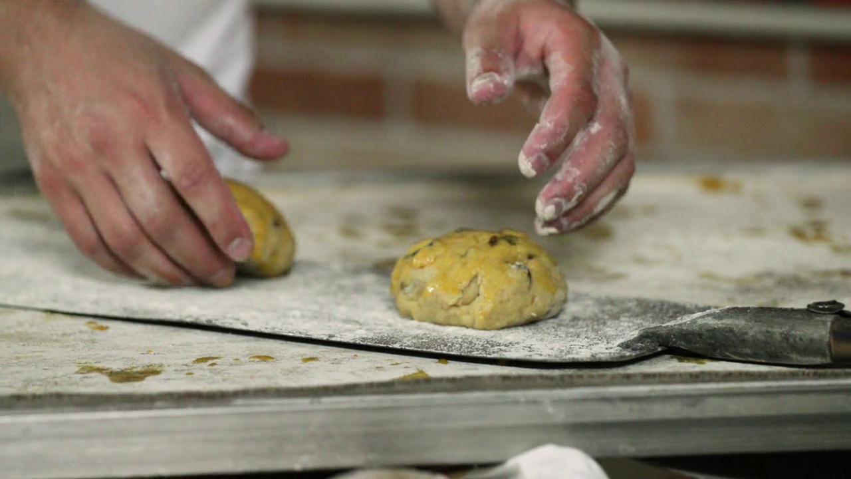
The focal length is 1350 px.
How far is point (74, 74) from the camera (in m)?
0.758
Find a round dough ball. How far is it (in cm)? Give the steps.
Pixel: (479, 281)
Edge pixels: (392, 279), (566, 282)
Size in the image = sqrt((566 - 392)**2 + (282 - 279)**2) = 174 px
Physical size ~ 9.5 cm
Depth = focal length * physical size / size in the image = 1350 * 9.5 / 174 = 73.7 cm
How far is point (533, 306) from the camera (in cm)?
72.8
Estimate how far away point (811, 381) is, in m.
0.633
